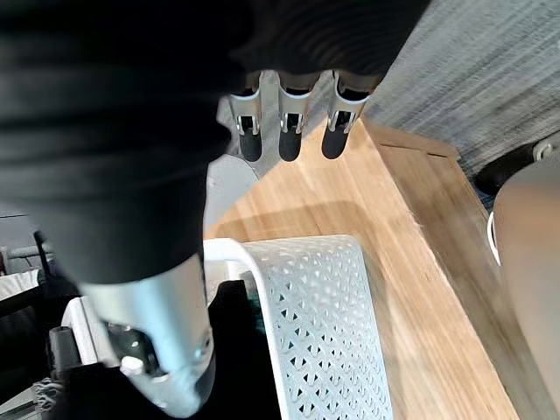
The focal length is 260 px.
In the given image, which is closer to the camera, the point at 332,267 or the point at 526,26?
the point at 332,267

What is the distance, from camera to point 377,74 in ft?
0.28

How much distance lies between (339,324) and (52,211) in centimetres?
20.7

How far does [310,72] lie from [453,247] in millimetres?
277

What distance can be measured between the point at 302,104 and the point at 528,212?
201 mm

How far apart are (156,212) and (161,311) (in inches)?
1.18

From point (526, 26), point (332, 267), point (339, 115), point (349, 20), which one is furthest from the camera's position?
point (526, 26)

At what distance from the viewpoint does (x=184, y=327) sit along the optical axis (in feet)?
0.28

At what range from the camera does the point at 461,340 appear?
9.02 inches

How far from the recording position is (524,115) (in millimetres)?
573

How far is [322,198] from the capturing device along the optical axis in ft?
1.02

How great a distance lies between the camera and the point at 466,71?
0.62 m

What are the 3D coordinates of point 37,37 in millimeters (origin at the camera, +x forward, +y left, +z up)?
(38, 34, 27)

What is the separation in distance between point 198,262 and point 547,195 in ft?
0.84

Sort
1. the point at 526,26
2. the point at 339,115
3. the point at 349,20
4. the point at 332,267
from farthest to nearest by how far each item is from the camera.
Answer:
the point at 526,26 > the point at 332,267 > the point at 339,115 > the point at 349,20

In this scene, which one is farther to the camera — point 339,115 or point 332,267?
point 332,267

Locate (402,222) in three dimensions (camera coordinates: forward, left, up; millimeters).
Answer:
(254, -124, -2)

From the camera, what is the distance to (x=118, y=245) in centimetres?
6.1

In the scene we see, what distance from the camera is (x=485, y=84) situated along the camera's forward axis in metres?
0.60

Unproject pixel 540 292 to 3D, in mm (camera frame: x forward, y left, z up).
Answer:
(176, -181, -49)

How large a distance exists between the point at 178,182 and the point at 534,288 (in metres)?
0.24

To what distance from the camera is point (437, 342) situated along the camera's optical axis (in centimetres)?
24.3

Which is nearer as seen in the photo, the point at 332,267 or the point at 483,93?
the point at 332,267
